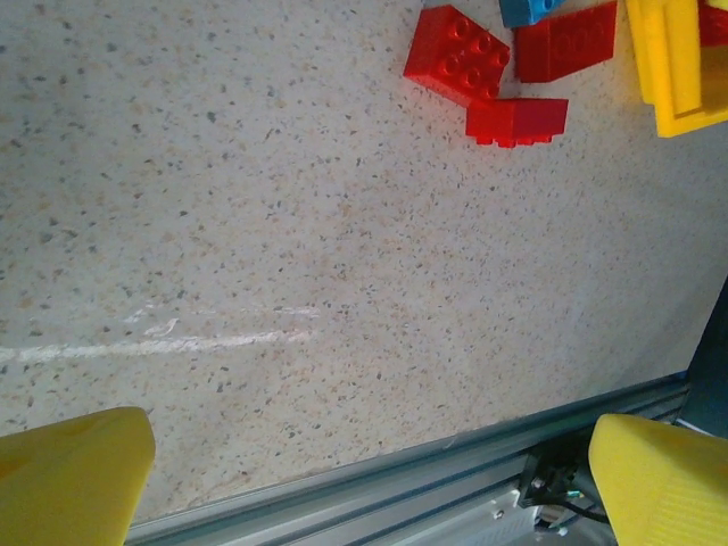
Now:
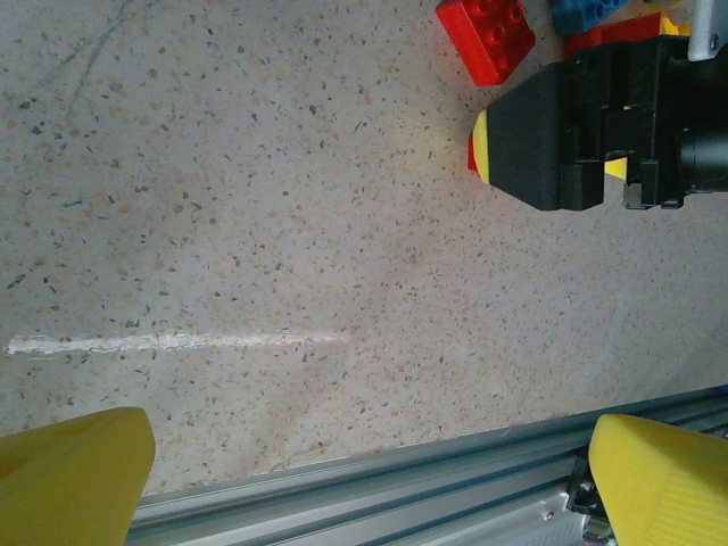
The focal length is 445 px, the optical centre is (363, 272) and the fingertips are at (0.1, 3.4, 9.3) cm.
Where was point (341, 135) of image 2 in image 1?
[249, 145]
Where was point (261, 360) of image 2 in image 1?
[167, 394]
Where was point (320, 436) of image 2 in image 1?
[243, 465]
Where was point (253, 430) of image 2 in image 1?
[163, 468]
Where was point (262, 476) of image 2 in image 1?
[176, 512]
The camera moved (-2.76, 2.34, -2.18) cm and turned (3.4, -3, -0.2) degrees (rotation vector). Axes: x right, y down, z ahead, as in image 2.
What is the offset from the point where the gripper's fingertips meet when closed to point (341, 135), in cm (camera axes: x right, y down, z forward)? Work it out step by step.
Match in image 1: (249, 145)
Lens distortion: small
Corrected for the turn = (249, 145) rotated by (-3.4, 3, 0.2) degrees = (275, 174)
Parallax in x = 275 − 341 = -66 px
Pixels from centre = 275 − 363 = -88 px
Depth = (focal length × move right − pixels from centre × move ahead) / parallax = (445 × (-2.76) − (-88) × (-2.18)) / (-66) = (-1228.2 − 191.84) / (-66) = -1420.04 / (-66) = 21.5 cm
Right of the camera = (x − centre x) × depth / focal length = (341 − 363) × 21.5 / 445 = -1.1 cm
Down from the camera = (y − centre y) × depth / focal length = (135 − 272) × 21.5 / 445 = -6.6 cm
Offset = (right, down, depth) − fingertips = (-1.1, -6.6, 21.5) − (0.1, 3.4, 9.3) = (-1.2, -10.0, 12.2) cm
Between the fingers? no
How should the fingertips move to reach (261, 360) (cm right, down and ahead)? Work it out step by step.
Match in image 1: (167, 394)
Lens distortion: small
Corrected for the turn = (167, 394) rotated by (-3.4, 3, 0.2) degrees = (191, 419)
Parallax in x = 191 − 261 = -70 px
Pixels from centre = 191 − 363 = -172 px
Depth = (focal length × move right − pixels from centre × move ahead) / parallax = (445 × (-2.76) − (-172) × (-2.18)) / (-70) = (-1228.2 − 374.96) / (-70) = -1603.16 / (-70) = 22.9 cm
Right of the camera = (x − centre x) × depth / focal length = (261 − 363) × 22.9 / 445 = -5.2 cm
Down from the camera = (y − centre y) × depth / focal length = (360 − 272) × 22.9 / 445 = 4.5 cm
Offset = (right, down, depth) − fingertips = (-5.2, 4.5, 22.9) − (0.1, 3.4, 9.3) = (-5.3, 1.1, 13.6) cm
Between the fingers? no
